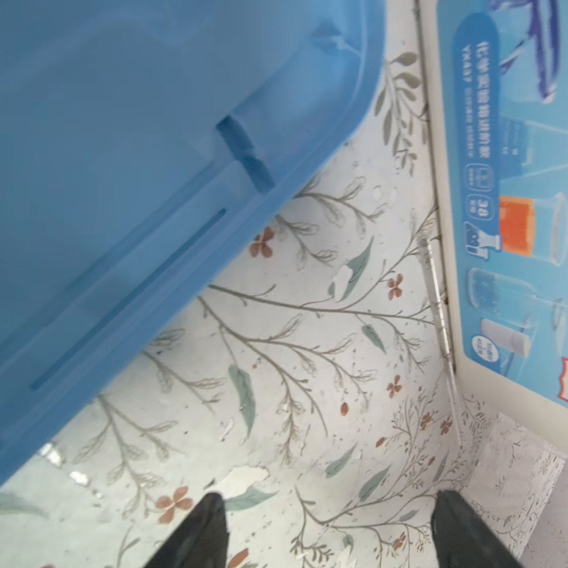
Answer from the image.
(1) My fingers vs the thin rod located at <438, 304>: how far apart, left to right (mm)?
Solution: right 69 millimeters
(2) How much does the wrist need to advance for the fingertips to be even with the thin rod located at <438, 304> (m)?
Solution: 0.142 meters
